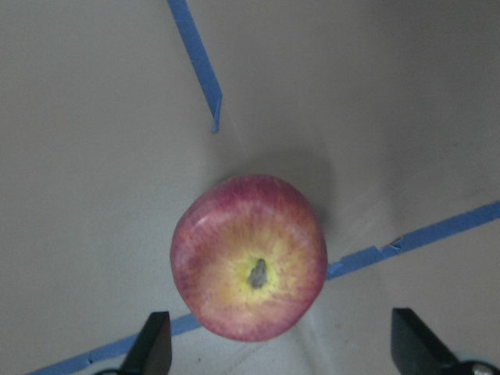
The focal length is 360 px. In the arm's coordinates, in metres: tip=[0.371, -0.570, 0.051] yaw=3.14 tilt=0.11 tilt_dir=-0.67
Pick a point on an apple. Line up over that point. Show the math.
Apple: pixel (248, 261)
Spot straight below the gripper: (278, 318)
Error right in the image ≈ -0.011 m
Error up in the image ≈ 0.028 m
Image right, in the arm's axes = (cos(yaw), sin(yaw)) = (cos(3.14), sin(3.14)) = (-1.000, 0.002)
Image up, in the arm's axes = (-sin(yaw), cos(yaw)) = (-0.002, -1.000)
Move = error right × image right + error up × image up = -0.011 × (-1.000, 0.002) + 0.028 × (-0.002, -1.000) = (0.011, -0.028) m
Goal = tip + move = (0.371, -0.570) + (0.011, -0.028) = (0.382, -0.598) m
Length of the move = √(0.011² + (-0.028)²) = 0.030 m
Lined up already (within 0.02 m)? 0.030 ≥ 0.02, so no
